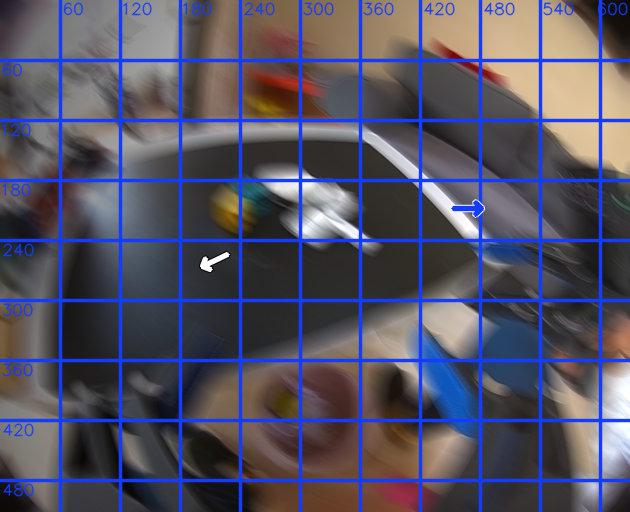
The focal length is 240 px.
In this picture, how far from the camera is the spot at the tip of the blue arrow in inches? 23.8 inches
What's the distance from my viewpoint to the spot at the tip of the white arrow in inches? 9.2 inches
